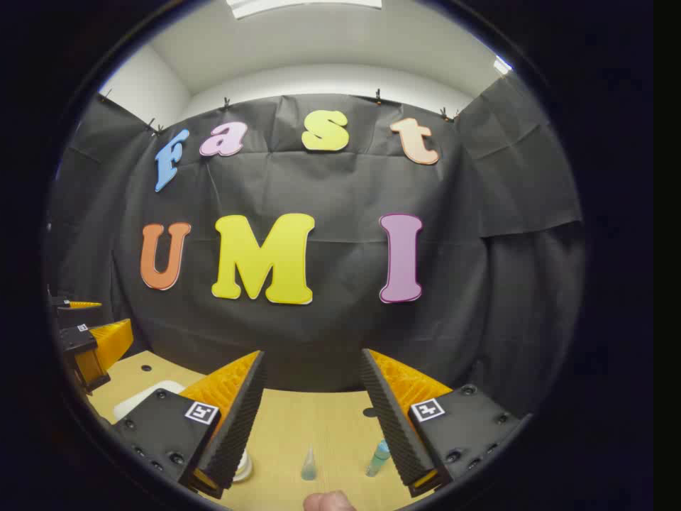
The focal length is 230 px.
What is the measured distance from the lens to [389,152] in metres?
0.845

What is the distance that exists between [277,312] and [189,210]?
1.970ft

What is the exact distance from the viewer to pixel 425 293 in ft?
2.600

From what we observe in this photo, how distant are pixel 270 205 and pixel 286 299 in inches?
14.66

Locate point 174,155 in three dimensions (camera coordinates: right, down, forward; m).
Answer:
(-0.767, -0.586, 0.816)

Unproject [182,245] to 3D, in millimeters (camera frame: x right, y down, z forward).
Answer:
(-622, -60, 777)

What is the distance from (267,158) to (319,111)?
1.164 feet

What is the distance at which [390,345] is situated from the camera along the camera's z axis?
0.759m

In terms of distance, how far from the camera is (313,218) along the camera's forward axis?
2.556 ft

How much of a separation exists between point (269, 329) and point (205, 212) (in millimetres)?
566

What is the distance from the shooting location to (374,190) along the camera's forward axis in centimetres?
81.4

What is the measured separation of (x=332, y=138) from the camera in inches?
32.61

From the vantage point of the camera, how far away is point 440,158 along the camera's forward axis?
0.864m

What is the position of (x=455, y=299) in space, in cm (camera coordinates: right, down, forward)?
(44.7, 17.7, 80.2)

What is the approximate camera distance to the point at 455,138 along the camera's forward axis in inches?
35.27

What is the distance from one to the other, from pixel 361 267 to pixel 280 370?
508 mm

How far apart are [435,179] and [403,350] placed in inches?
29.46

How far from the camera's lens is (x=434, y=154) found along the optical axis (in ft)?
2.851
